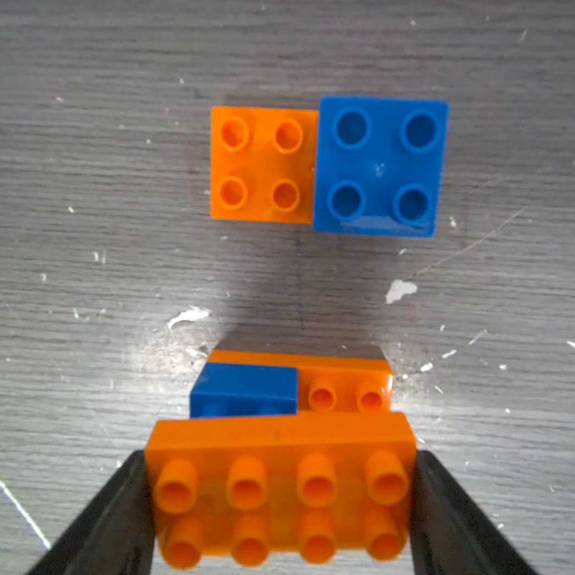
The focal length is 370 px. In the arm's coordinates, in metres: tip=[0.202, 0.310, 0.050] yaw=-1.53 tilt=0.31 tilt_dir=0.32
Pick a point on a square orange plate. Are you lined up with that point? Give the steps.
Square orange plate: at (262, 164)
Spot straight below the gripper: (294, 467)
Offset right in the image ≈ -0.012 m
Offset up in the image ≈ 0.074 m
Image right, in the arm's axes = (cos(yaw), sin(yaw)) = (cos(-1.53), sin(-1.53)) = (0.041, -0.999)
Image up, in the arm's axes = (-sin(yaw), cos(yaw)) = (0.999, 0.041)
Move = offset right × image right + offset up × image up = -0.012 × (0.041, -0.999) + 0.074 × (0.999, 0.041) = (0.073, 0.015) m
New position = tip + move = (0.202, 0.310) + (0.073, 0.015) = (0.275, 0.325) m
Length of the move = √(0.073² + 0.015²) = 0.075 m
Lined up (within 0.02 m)? 0.075 ≥ 0.02, so no
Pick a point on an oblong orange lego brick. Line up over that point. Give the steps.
Oblong orange lego brick: at (279, 487)
Spot straight below the gripper: (294, 467)
Offset right in the image ≈ -0.002 m
Offset up in the image ≈ 0.004 m
Image right, in the arm's axes = (cos(yaw), sin(yaw)) = (cos(-1.53), sin(-1.53)) = (0.041, -0.999)
Image up, in the arm's axes = (-sin(yaw), cos(yaw)) = (0.999, 0.041)
Move = offset right × image right + offset up × image up = -0.002 × (0.041, -0.999) + 0.004 × (0.999, 0.041) = (0.004, 0.002) m
New position = tip + move = (0.202, 0.310) + (0.004, 0.002) = (0.206, 0.312) m
Length of the move = √(0.004² + 0.002²) = 0.004 m
Already lined up (within 0.02 m)? 0.004 < 0.02, so yes
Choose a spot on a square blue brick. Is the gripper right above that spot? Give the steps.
Square blue brick: at (380, 166)
Spot straight below the gripper: (294, 467)
Offset right in the image ≈ 0.021 m
Offset up in the image ≈ 0.071 m
Image right, in the arm's axes = (cos(yaw), sin(yaw)) = (cos(-1.53), sin(-1.53)) = (0.041, -0.999)
Image up, in the arm's axes = (-sin(yaw), cos(yaw)) = (0.999, 0.041)
Move = offset right × image right + offset up × image up = 0.021 × (0.041, -0.999) + 0.071 × (0.999, 0.041) = (0.072, -0.018) m
New position = tip + move = (0.202, 0.310) + (0.072, -0.018) = (0.274, 0.292) m
Length of the move = √(0.072² + (-0.018)²) = 0.074 m
Lined up (within 0.02 m)? 0.074 ≥ 0.02, so no
